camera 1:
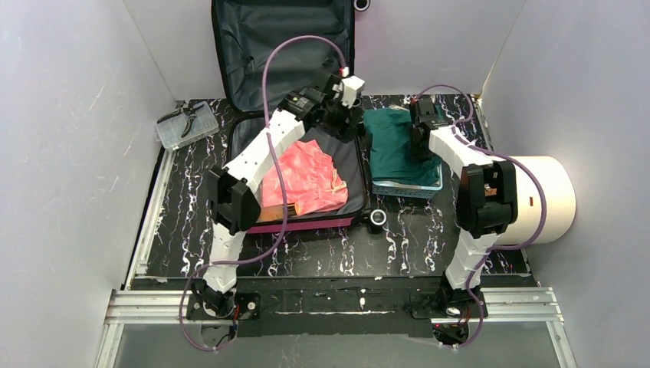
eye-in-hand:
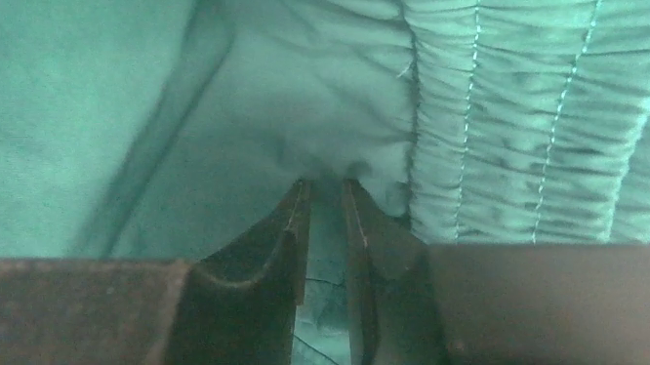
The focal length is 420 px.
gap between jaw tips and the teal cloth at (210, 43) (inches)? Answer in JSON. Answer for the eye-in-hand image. {"estimate_in": 2.5}
